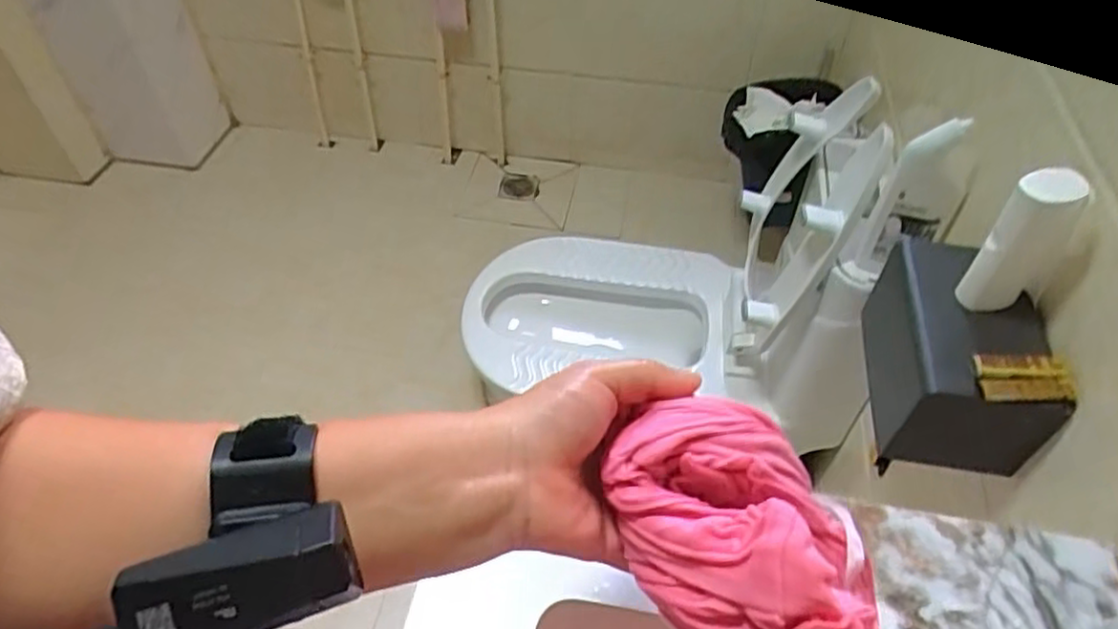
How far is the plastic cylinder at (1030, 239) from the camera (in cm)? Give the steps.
Opposite edges: (1069, 167), (984, 312)
True span ≈ 14.6 cm
Span in the image = √((1069 − 984)² + (312 − 167)²) = 168 px
Focal length ≈ 700 px
Depth = focal length × true span / span in the image = 700 × 14.6 / 168 = 60.8 cm
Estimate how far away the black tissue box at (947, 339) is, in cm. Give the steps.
Opposite edges: (968, 247), (968, 472)
True span ≈ 22.0 cm
Span in the image = 472 − 247 = 225 px
Depth = focal length × true span / span in the image = 700 × 22.0 / 225 = 68.4 cm
